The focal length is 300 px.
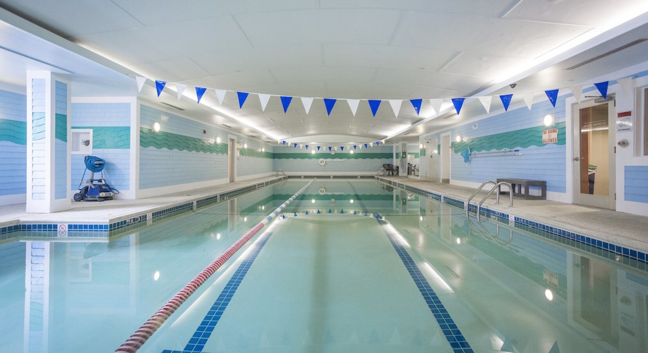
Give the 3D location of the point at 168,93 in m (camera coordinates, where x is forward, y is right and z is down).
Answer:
(6.29, -3.29, -1.74)

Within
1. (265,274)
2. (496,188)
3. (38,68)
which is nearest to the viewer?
(265,274)

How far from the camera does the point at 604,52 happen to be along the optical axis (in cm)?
387

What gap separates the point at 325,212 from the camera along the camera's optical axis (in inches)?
251

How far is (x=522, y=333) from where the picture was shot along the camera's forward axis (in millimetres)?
1779

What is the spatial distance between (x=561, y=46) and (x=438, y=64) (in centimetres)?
163

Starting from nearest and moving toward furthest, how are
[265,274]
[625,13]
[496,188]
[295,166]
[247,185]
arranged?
[265,274] → [625,13] → [496,188] → [247,185] → [295,166]

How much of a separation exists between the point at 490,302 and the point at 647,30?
3.58 meters

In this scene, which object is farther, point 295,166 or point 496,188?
point 295,166

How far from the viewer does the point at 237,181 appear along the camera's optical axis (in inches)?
541

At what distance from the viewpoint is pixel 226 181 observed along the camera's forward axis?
1235 cm

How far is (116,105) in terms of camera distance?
6750 mm

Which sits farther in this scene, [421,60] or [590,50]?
[421,60]

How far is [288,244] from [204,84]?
3925 mm

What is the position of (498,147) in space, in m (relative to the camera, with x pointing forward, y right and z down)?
(8.37, 4.91, -0.81)

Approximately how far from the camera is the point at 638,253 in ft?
9.96

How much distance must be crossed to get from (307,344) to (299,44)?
380cm

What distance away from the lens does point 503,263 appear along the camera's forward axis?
310 cm

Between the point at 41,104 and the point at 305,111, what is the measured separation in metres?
6.27

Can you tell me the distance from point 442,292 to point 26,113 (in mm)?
8475

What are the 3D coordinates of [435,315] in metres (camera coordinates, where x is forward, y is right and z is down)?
(2.03, 0.76, 0.95)

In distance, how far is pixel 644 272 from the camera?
109 inches

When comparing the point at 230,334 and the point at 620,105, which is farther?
the point at 620,105
